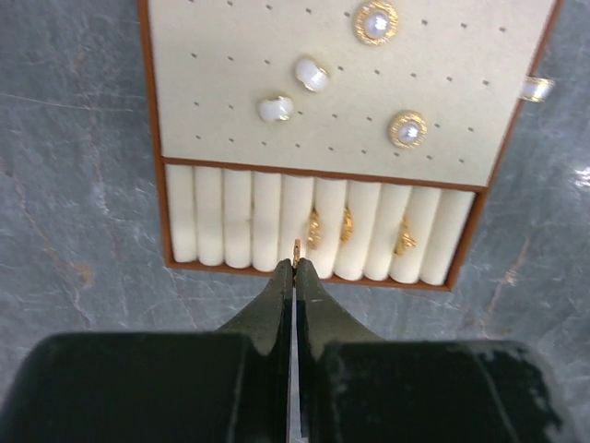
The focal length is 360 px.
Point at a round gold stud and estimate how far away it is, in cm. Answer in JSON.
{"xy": [408, 129], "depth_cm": 15.1}
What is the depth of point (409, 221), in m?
0.18
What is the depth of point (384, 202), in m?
0.17
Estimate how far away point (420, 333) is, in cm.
24.5
